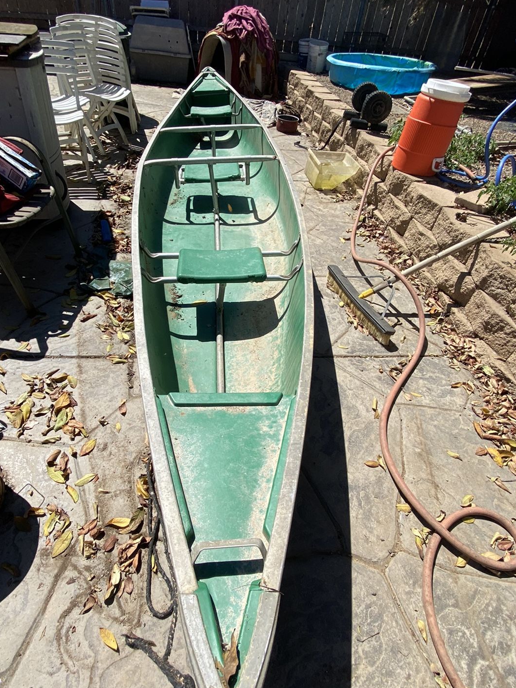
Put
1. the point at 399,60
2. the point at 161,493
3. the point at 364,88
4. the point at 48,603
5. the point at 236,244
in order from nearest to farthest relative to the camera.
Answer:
1. the point at 161,493
2. the point at 48,603
3. the point at 236,244
4. the point at 364,88
5. the point at 399,60

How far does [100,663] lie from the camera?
6.63ft

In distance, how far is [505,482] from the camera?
3.15 metres

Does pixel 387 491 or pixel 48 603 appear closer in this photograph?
pixel 48 603

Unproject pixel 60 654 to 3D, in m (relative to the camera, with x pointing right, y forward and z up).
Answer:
(-0.97, 2.02, -1.53)

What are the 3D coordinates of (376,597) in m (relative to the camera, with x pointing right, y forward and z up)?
(0.66, 2.44, -1.44)

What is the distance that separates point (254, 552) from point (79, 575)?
1.24 metres

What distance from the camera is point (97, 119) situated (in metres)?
6.43

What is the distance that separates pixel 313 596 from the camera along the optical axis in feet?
7.84

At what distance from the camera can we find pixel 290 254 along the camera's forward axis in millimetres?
3713

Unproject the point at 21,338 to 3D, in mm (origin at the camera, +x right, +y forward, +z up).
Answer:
(-2097, 3697, 48)

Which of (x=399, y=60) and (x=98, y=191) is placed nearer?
(x=98, y=191)

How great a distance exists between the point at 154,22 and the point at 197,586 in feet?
38.8

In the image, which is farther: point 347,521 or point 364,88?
point 364,88

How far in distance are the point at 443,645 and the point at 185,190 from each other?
16.2 feet

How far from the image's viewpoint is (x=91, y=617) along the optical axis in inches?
85.3

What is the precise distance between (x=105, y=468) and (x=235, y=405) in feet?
3.71

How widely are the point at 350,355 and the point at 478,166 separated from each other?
3523 mm

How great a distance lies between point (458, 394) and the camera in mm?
3775

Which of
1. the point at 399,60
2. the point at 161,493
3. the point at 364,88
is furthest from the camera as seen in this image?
the point at 399,60

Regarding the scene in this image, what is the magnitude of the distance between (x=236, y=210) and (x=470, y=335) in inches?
110

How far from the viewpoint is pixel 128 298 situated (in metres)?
4.32

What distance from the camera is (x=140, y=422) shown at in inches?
123
